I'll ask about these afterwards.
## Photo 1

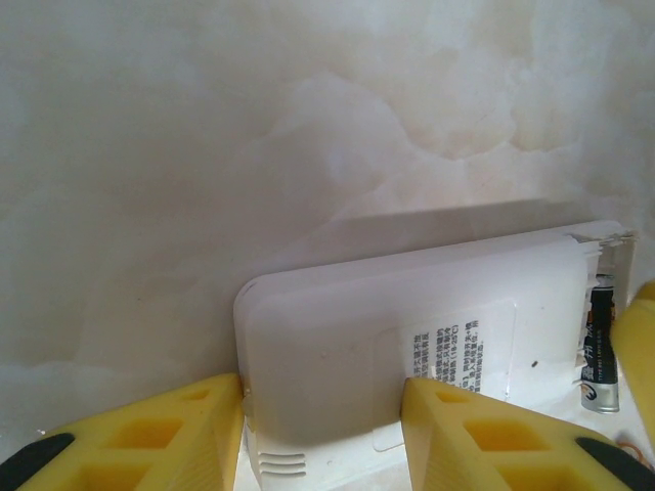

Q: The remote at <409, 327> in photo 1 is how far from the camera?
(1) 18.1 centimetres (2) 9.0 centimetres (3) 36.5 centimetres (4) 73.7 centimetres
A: (2)
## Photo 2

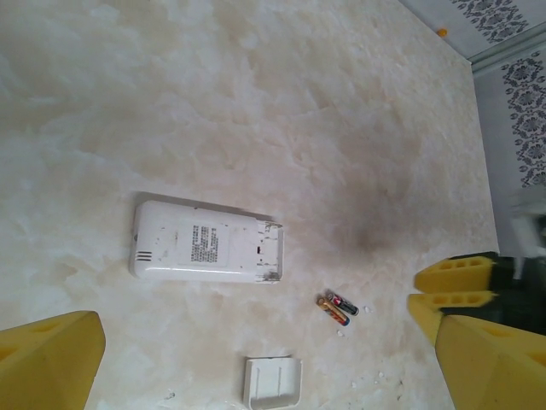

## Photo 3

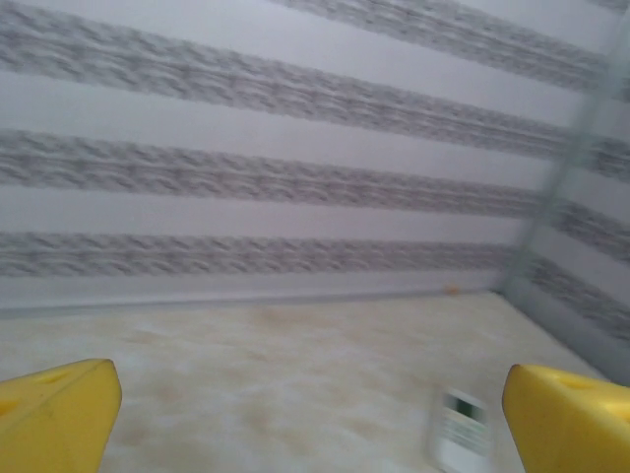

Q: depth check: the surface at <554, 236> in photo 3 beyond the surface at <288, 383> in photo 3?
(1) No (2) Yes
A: (2)
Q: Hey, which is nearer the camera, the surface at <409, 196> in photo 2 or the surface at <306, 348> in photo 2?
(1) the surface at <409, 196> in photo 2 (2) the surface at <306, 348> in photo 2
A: (2)
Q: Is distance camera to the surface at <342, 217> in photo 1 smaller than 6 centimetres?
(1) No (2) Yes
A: (1)
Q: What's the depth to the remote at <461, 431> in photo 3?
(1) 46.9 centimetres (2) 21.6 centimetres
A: (1)
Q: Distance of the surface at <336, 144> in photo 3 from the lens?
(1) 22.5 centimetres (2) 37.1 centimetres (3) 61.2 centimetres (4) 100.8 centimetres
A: (3)
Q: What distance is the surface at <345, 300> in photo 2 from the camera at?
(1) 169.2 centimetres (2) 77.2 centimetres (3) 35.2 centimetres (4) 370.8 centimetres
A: (3)
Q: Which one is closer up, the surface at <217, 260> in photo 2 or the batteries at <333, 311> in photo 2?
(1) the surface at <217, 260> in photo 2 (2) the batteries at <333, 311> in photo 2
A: (1)
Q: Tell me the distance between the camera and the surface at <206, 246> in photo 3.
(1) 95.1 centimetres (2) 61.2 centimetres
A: (2)
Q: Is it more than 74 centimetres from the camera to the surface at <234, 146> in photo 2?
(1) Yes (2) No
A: (2)
